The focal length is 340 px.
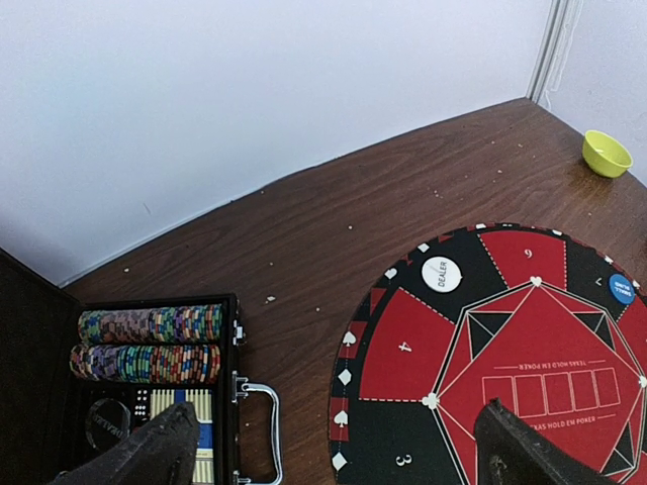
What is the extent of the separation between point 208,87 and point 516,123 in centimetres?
58.6

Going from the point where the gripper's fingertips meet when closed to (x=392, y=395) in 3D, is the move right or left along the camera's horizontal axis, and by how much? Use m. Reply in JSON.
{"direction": "right", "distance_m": 0.056}

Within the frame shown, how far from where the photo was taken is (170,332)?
308 millimetres

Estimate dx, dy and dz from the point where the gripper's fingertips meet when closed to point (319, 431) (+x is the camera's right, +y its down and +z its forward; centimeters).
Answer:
(-1.3, 11.5, 19.5)

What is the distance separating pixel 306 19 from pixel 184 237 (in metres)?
0.33

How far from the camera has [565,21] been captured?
1.696ft

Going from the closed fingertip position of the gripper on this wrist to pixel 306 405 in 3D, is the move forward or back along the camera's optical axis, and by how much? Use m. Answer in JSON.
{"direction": "forward", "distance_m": 0.210}

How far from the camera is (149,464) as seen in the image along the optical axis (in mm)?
65

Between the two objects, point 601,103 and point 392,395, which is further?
point 601,103

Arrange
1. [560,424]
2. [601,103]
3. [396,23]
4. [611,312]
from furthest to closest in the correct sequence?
[601,103] → [396,23] → [611,312] → [560,424]

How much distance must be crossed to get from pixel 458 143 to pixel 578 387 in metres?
0.43

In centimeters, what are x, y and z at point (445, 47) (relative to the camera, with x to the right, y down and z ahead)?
(19.0, -34.7, 48.5)

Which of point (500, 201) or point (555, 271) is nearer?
point (555, 271)

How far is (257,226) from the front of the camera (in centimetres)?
44.2

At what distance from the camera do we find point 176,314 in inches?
12.36

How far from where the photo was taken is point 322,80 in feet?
1.41

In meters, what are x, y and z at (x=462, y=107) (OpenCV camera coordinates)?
(0.260, -0.292, 0.610)

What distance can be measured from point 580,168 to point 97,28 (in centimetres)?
76.8

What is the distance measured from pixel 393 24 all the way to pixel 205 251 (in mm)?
415

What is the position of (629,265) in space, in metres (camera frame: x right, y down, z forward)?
(0.453, 0.019, 0.384)

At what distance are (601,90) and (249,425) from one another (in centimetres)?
90.0

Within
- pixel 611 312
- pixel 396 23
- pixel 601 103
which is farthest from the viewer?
pixel 601 103

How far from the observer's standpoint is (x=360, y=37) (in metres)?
0.41

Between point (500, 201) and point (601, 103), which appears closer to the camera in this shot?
point (500, 201)

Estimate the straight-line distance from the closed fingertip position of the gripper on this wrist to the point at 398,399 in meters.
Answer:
0.23

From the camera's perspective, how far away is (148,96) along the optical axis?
32.3 cm

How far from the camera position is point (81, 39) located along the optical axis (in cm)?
23.5
